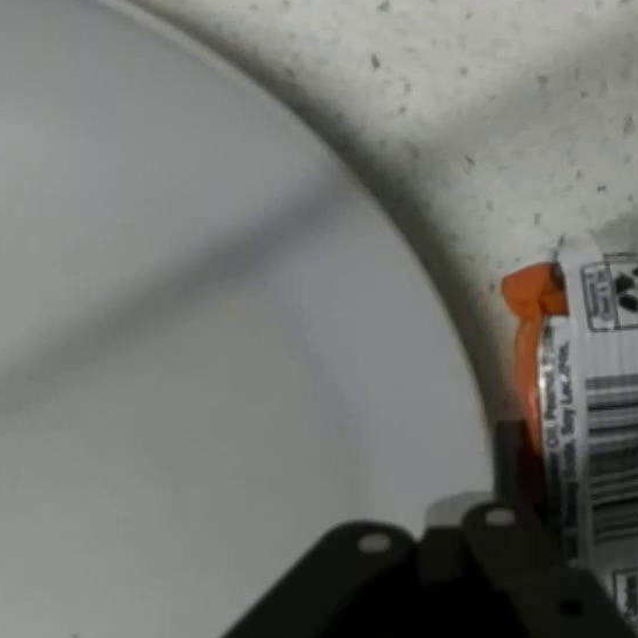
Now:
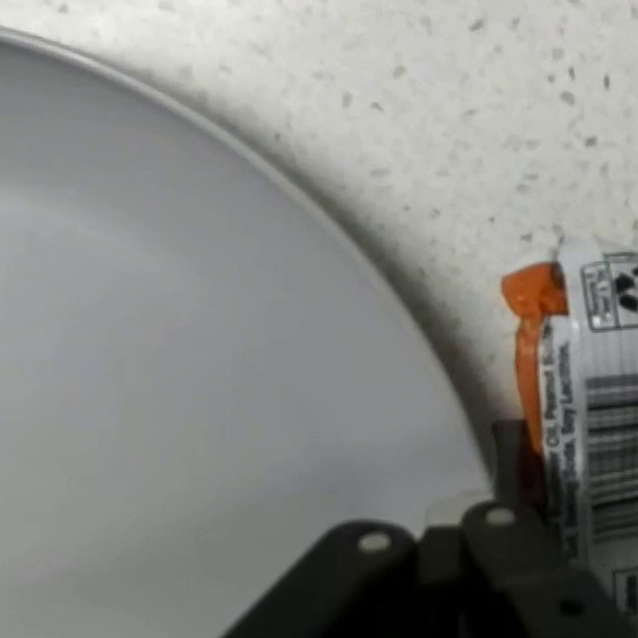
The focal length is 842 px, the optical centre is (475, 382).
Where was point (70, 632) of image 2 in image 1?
[62, 526]
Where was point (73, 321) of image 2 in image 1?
out of view
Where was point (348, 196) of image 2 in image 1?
[189, 11]
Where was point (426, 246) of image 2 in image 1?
[284, 44]
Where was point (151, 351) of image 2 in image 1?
[42, 229]
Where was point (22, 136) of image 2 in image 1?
out of view
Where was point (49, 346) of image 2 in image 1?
out of view
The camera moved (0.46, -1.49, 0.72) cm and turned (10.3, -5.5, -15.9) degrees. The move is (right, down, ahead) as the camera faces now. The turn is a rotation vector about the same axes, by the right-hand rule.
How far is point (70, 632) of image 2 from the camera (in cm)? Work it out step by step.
Same point in image 1: (62, 526)
Lens distortion: small
Corrected for the turn = (62, 526) rotated by (-10.3, 5.5, 15.9) degrees = (101, 567)
Shift in y = 567 - 632 = -65 px
Pixels from centre = 567 - 382 = 185 px
Depth = (focal length * move down - pixels from centre * move ahead) / shift = (842 * (-1.49) - 185 * 0.72) / (-65) = (-1254.58 - 133.2) / (-65) = -1387.78 / (-65) = 21.4 cm
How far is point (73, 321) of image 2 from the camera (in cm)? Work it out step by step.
Same point in image 1: out of view, so can't triangulate
Depth by eye ≈ 19.1 cm
